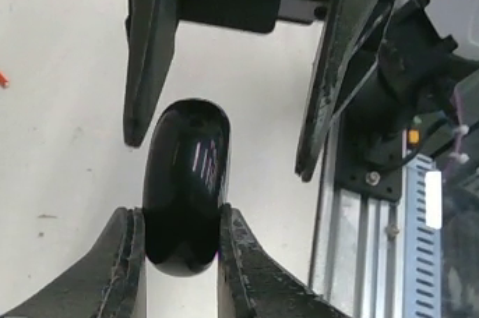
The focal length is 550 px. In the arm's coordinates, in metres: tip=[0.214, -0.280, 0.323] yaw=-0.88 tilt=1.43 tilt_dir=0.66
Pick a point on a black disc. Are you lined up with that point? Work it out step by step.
Black disc: at (186, 176)
Where the gripper would land if lowered straight down: (185, 220)
Offset right in the picture ≈ -0.004 m
Offset up in the picture ≈ 0.002 m
Picture right, in the arm's axes = (cos(yaw), sin(yaw)) = (cos(-0.88), sin(-0.88)) = (0.637, -0.771)
Picture up, in the arm's axes = (-sin(yaw), cos(yaw)) = (0.771, 0.637)
Move = offset right × picture right + offset up × picture up = -0.004 × (0.637, -0.771) + 0.002 × (0.771, 0.637) = (-0.001, 0.004) m
New position = tip + move = (0.214, -0.280) + (-0.001, 0.004) = (0.213, -0.276) m
Length of the move = √((-0.001)² + 0.004²) = 0.004 m
Lined up (within 0.02 m)? 0.004 < 0.02, so yes
